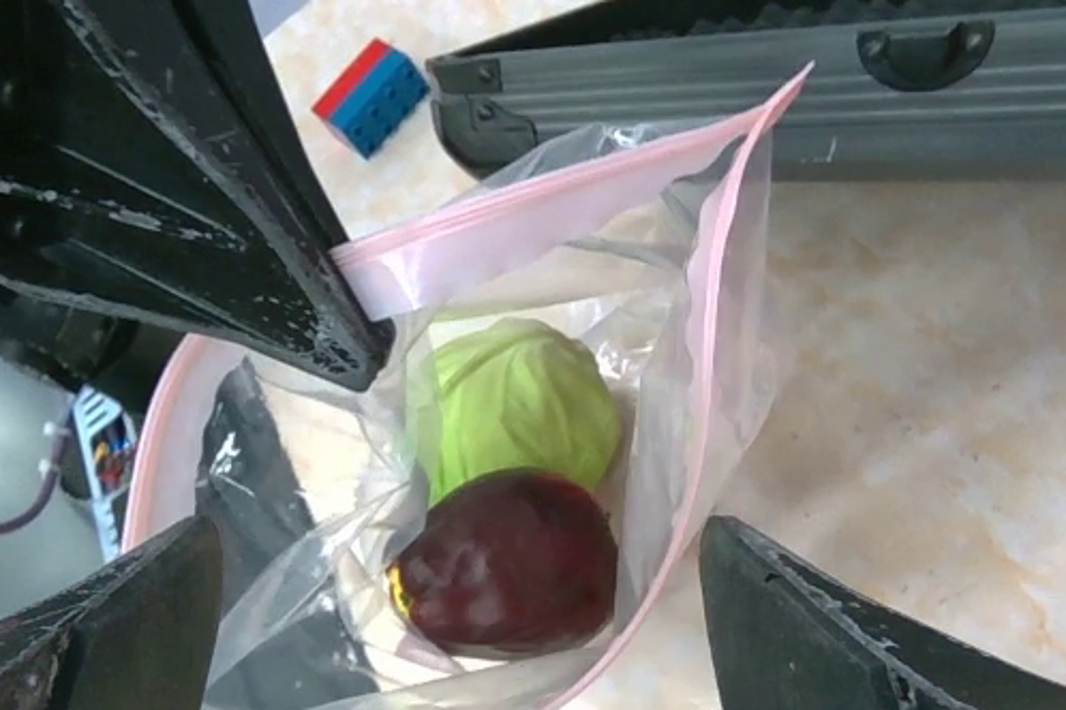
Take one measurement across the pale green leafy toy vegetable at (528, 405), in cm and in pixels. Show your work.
Physical span ≈ 7.4 cm
Endpoints: (441, 414), (612, 398)
Apparent span = √((612 - 441)² + (414 - 398)²) = 172 px
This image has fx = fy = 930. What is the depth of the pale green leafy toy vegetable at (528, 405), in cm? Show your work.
Distance = focal length · physical span / apparent span = 930 · 7.4 / 172 = 40.0 cm
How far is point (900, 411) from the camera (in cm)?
39.2
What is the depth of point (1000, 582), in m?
0.350
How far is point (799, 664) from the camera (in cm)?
10.5
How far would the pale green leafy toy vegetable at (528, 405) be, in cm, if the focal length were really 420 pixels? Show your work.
Distance = focal length · physical span / apparent span = 420 · 7.4 / 172 = 18.1 cm
